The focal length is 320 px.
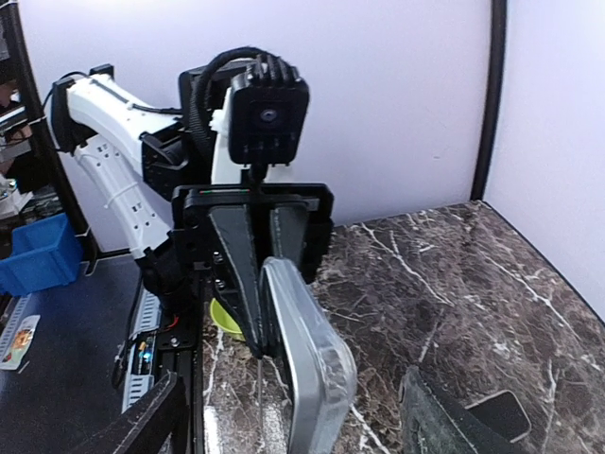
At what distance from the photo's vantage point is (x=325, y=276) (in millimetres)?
596

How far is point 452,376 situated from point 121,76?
29.49 inches

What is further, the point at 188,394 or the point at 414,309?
the point at 414,309

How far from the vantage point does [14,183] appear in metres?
0.90

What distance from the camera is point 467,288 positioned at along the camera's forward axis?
53.1cm

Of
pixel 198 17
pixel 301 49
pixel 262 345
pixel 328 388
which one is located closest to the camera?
pixel 328 388

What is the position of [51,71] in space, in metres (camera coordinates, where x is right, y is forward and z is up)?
(-0.469, 0.456, 0.303)

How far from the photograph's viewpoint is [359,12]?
520mm

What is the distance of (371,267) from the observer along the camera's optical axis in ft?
1.98

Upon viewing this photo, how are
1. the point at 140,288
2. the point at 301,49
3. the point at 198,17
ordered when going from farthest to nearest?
the point at 140,288 → the point at 301,49 → the point at 198,17

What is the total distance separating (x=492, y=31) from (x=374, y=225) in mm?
553

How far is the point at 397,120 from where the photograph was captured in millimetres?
663

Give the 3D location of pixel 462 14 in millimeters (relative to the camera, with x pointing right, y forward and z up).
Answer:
(373, 542, 470)

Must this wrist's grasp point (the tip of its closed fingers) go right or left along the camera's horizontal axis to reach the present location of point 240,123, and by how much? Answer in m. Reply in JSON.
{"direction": "left", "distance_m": 0.025}

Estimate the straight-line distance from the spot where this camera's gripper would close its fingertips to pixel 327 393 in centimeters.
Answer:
1.4

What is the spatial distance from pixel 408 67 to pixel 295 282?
64.5 centimetres

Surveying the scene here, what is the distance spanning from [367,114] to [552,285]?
0.52m

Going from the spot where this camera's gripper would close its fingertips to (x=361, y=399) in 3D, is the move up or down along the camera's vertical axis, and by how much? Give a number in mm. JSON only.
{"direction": "down", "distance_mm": 181}

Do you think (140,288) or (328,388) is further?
(140,288)

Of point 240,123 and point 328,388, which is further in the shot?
point 240,123

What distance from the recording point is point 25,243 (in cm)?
64.4

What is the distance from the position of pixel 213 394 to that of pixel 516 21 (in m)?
0.94

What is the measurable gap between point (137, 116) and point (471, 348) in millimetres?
553

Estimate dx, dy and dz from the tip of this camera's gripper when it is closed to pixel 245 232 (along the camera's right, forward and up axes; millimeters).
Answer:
(-25, 72, 50)

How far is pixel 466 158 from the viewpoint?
29.59 inches

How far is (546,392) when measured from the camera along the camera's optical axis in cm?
33.5

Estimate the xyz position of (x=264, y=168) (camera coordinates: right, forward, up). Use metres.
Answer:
(-0.017, 0.179, 0.033)
